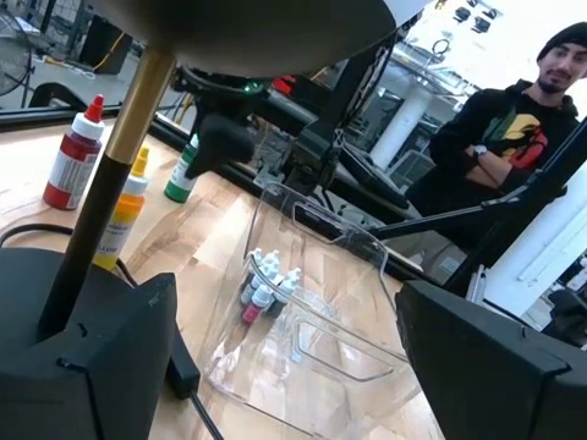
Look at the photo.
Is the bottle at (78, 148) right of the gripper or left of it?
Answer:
Easy: left.
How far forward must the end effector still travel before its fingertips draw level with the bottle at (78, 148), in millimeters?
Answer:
Looks like 297 mm.
